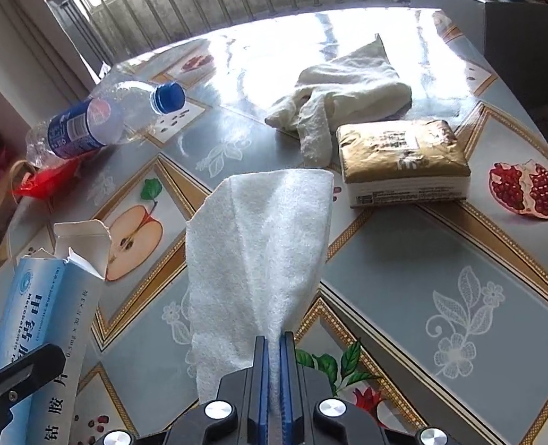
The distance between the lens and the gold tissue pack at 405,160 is 6.7 inches.
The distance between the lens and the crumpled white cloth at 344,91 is 9.0 inches.
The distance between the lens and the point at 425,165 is 6.6 inches.
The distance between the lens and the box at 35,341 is 5.2 inches.
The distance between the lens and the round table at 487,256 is 6.1 inches.
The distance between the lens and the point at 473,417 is 4.4 inches.
